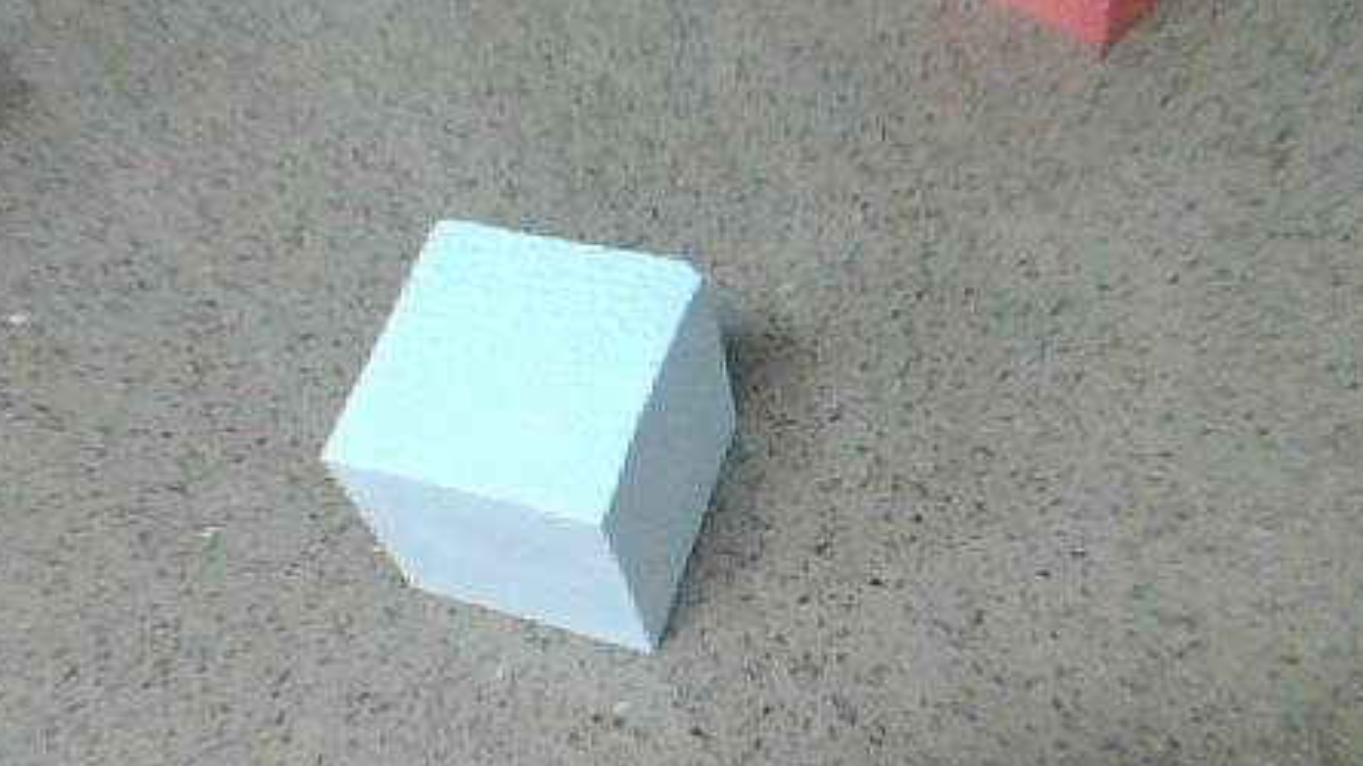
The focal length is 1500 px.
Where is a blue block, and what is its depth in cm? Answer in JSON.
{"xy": [531, 436], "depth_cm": 28.5}
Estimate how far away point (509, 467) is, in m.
0.28
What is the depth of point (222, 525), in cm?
36.5
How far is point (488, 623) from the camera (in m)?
0.34
